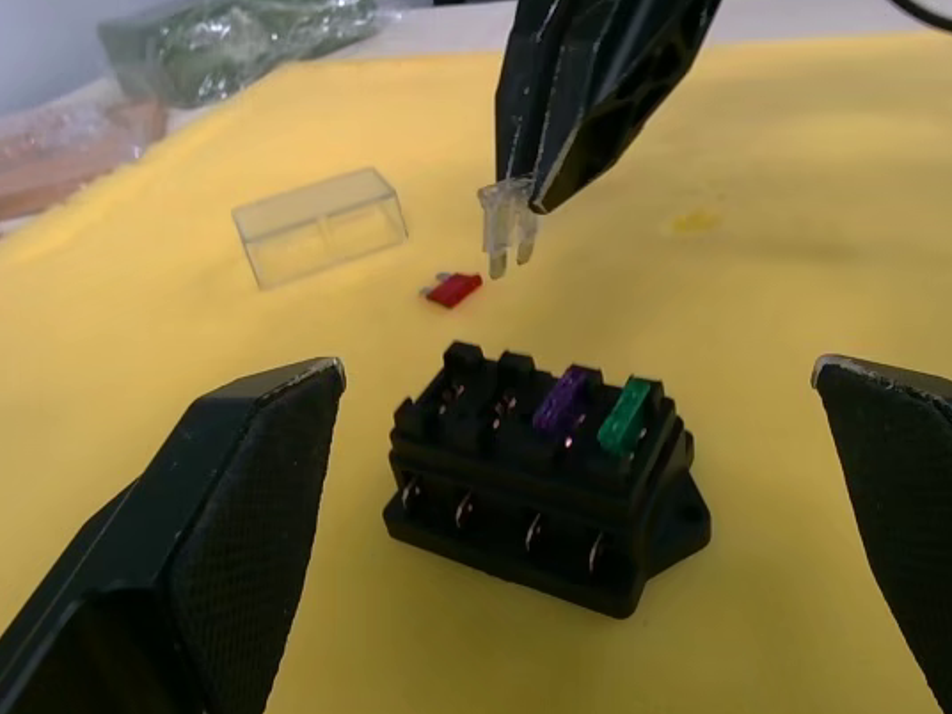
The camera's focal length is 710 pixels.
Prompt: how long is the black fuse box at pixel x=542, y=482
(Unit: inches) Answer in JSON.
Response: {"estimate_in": 3.0}

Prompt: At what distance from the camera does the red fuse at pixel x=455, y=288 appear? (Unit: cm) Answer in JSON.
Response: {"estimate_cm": 26.1}

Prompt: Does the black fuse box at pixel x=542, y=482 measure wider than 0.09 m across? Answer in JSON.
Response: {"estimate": false}

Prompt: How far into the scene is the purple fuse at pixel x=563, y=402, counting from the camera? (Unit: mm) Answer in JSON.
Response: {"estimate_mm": 155}

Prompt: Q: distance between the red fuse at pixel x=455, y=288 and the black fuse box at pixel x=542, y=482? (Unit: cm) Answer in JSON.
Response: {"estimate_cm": 12.6}

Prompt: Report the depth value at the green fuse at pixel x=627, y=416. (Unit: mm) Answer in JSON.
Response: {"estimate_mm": 149}

